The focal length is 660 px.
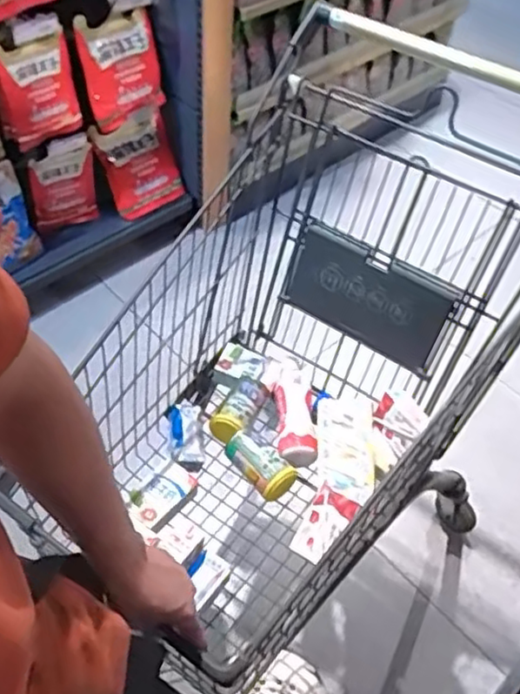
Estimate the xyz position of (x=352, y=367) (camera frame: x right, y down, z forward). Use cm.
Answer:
(15.7, 3.5, 111.9)

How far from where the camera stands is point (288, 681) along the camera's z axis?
101.3 cm

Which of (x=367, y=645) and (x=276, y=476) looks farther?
(x=367, y=645)

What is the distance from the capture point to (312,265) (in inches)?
43.24

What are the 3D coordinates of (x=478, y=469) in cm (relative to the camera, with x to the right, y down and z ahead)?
(57.2, 32.0, 172.9)

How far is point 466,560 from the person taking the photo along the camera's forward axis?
1446 millimetres

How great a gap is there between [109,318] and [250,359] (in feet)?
2.717

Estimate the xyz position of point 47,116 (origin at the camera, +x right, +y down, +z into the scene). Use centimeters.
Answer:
(-49.6, -53.7, 153.7)

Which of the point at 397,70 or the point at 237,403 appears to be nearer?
the point at 237,403

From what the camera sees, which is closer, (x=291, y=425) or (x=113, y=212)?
(x=291, y=425)

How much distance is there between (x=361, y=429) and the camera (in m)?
1.064

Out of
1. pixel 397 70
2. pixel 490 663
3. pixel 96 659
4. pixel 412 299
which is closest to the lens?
pixel 96 659

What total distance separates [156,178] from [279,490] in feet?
3.983

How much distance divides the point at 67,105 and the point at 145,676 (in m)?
1.364

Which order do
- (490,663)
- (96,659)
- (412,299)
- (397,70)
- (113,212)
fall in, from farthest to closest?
(397,70) → (113,212) → (490,663) → (412,299) → (96,659)

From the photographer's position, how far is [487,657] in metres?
1.341

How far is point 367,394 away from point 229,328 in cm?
28.6

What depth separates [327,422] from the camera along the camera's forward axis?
1072mm

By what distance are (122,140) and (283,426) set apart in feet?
3.574

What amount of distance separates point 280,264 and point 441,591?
803mm

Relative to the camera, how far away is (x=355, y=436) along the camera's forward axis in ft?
3.483

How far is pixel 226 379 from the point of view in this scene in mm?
1171

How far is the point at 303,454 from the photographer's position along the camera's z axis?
1.057 meters
